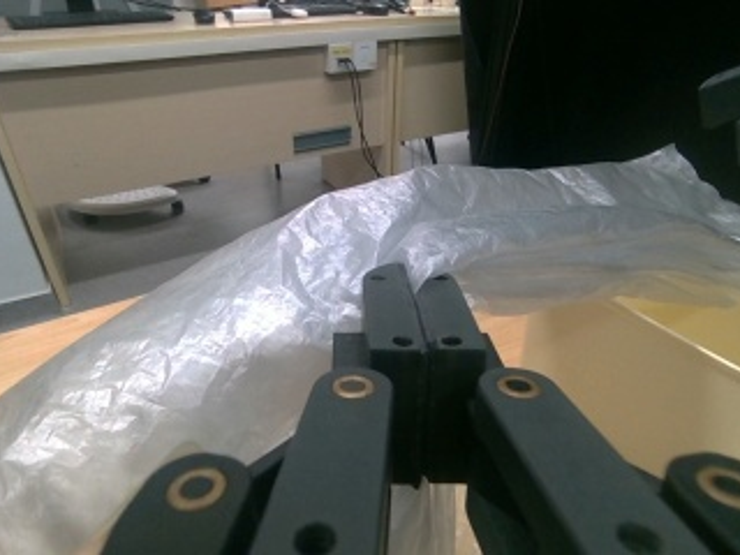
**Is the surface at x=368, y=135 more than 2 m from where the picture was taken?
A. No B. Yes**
A

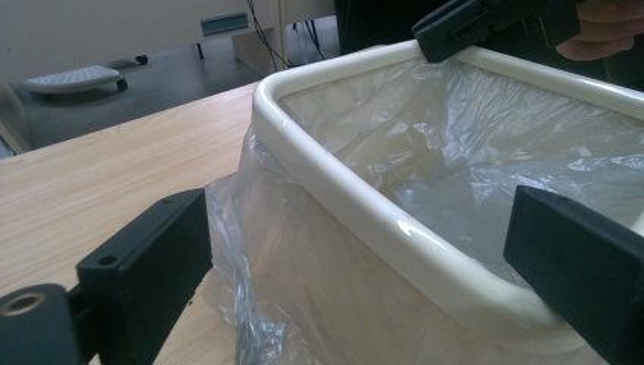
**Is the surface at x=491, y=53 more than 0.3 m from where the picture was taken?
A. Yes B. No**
B

